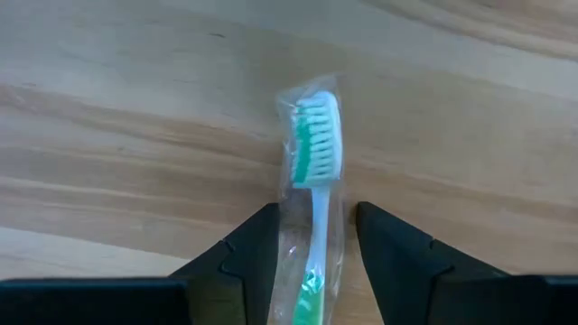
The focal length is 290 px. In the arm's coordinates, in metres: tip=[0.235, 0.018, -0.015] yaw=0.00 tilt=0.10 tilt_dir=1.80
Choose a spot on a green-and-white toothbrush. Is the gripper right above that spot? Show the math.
Green-and-white toothbrush: at (314, 181)
Spot straight below the gripper: (323, 211)
Error right in the image ~ -0.004 m
Error up in the image ~ 0.015 m
Image right, in the arm's axes = (cos(yaw), sin(yaw)) = (cos(0.00), sin(0.00)) = (1.000, 0.000)
Image up, in the arm's axes = (-sin(yaw), cos(yaw)) = (0.000, 1.000)
Move = error right * image right + error up * image up = -0.004 * (1.000, 0.000) + 0.015 * (0.000, 1.000) = (-0.004, 0.015) m
Goal = tip + move = (0.235, 0.018) + (-0.004, 0.015) = (0.231, 0.033) m
Length of the move = sqrt((-0.004)**2 + 0.015**2) = 0.016 m
Lined up (within 0.02 m)? 0.016 < 0.02, so yes
